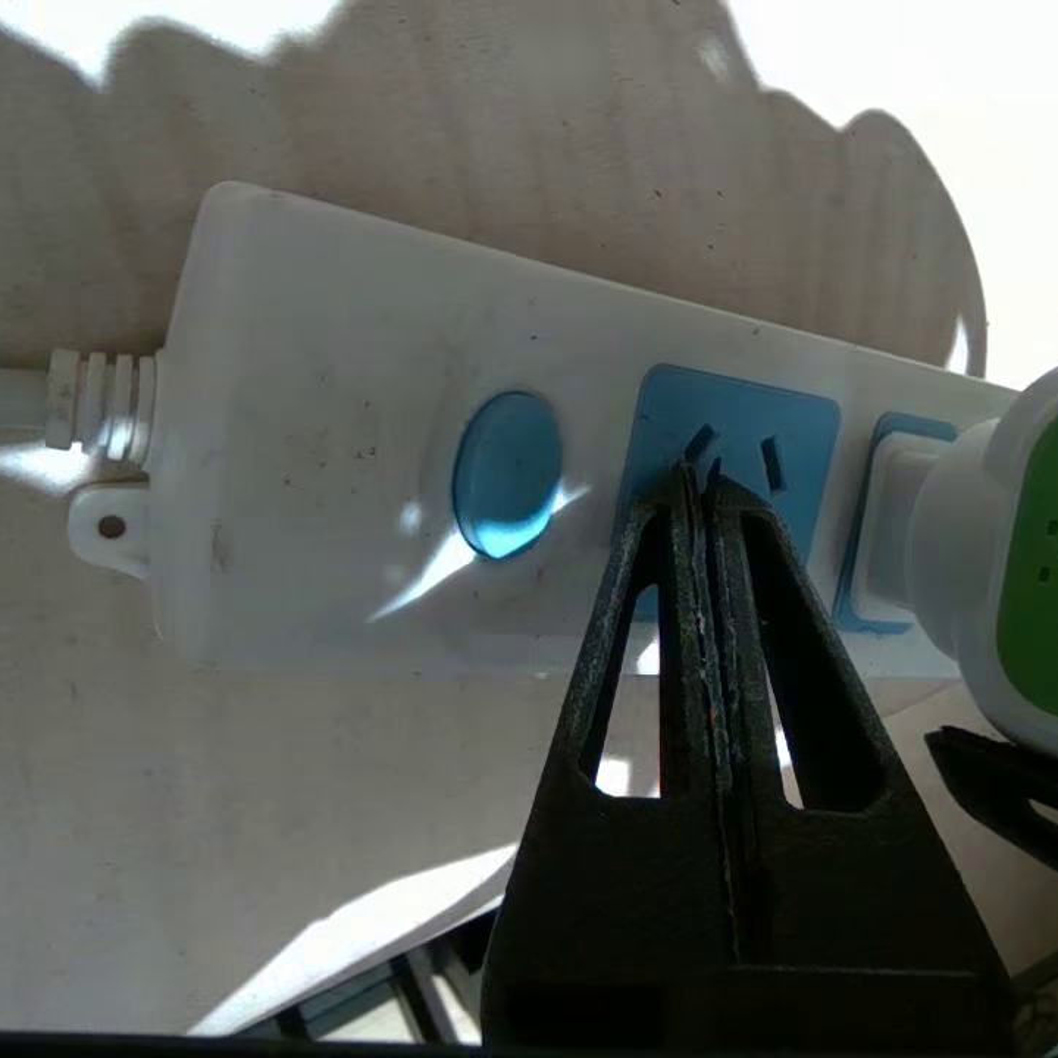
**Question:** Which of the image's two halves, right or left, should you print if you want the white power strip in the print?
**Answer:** Left

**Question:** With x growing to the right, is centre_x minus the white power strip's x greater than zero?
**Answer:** Yes

